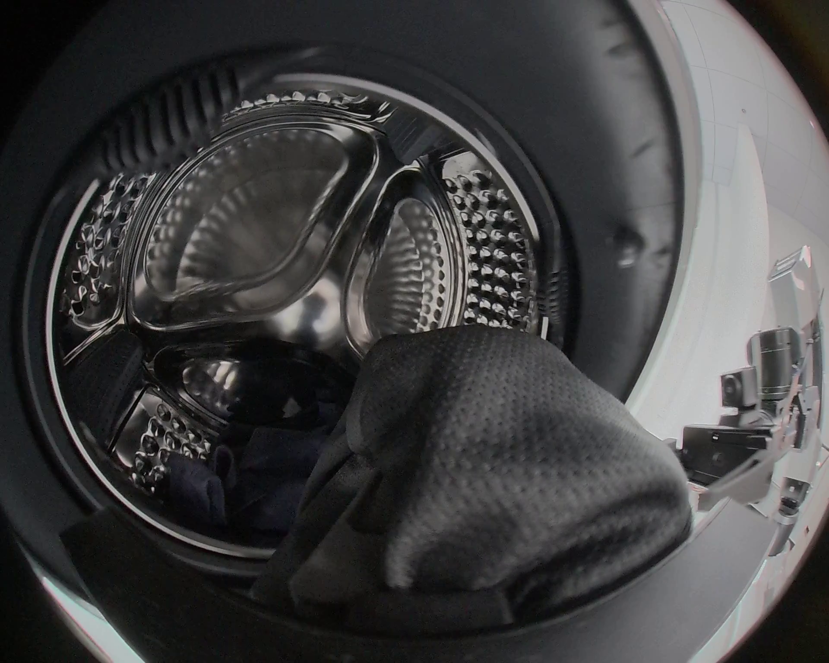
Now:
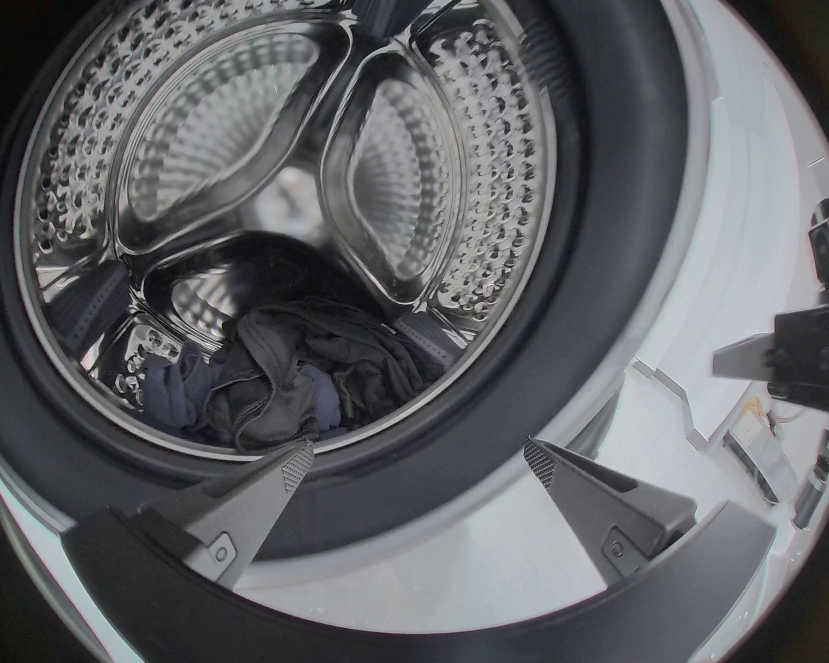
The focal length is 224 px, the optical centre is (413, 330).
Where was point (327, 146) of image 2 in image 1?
[350, 264]
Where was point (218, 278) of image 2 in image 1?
[231, 365]
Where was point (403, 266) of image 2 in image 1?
hidden
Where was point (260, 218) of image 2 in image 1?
[282, 322]
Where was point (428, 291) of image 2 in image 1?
hidden
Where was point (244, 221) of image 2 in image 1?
[266, 323]
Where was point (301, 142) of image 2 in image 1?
[328, 260]
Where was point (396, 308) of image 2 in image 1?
hidden
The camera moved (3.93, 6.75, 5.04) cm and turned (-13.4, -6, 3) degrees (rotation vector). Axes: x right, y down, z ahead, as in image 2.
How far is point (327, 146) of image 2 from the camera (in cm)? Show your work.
In image 1: (350, 264)
Lens distortion: too large to triangulate
Depth by eye ≈ 19.4 cm
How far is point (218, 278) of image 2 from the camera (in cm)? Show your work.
In image 1: (231, 365)
Lens distortion: too large to triangulate
Depth by eye ≈ 23.6 cm
